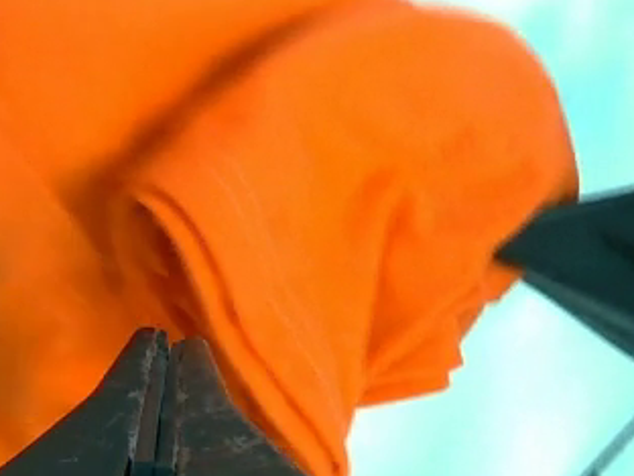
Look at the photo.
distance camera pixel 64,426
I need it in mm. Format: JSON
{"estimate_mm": 94}
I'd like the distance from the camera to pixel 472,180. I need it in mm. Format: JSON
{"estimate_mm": 264}
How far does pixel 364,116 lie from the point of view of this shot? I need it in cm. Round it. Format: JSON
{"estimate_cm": 24}
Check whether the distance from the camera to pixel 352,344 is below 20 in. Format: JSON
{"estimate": true}
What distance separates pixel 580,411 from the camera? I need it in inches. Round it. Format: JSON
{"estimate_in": 20}
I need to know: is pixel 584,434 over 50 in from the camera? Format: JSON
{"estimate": false}
